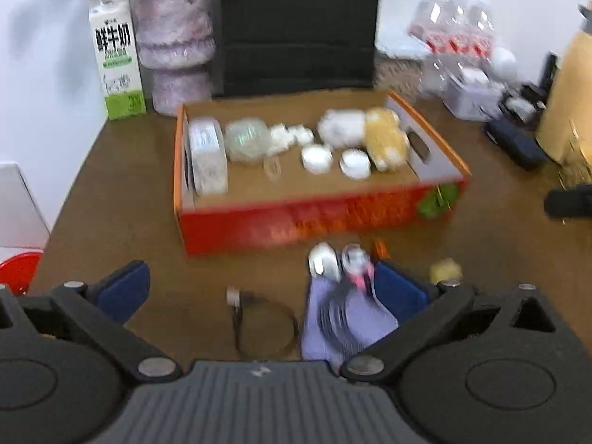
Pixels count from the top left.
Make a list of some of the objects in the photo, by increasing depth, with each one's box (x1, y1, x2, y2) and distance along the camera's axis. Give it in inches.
- purple cloth: [301, 277, 398, 371]; 11.5 in
- black cable: [232, 291, 299, 360]; 12.7 in
- red cardboard box: [174, 89, 470, 255]; 12.9 in
- yellow plush toy: [365, 107, 409, 172]; 17.9 in
- white round container: [340, 149, 371, 180]; 18.3 in
- white round container: [301, 145, 333, 174]; 18.7 in
- black case: [484, 117, 548, 171]; 19.3 in
- clear plastic bottle: [466, 1, 495, 66]; 23.4 in
- black cable: [498, 90, 543, 132]; 23.9 in

